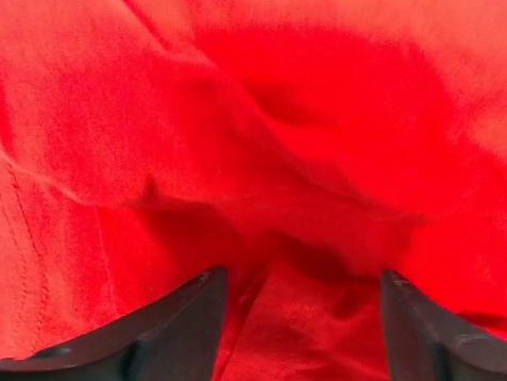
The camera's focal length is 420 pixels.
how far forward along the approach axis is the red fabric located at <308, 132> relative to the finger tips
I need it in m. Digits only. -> 0.007
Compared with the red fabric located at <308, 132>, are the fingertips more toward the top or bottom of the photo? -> bottom
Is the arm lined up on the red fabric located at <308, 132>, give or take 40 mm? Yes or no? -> no
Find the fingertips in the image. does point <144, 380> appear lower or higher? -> lower
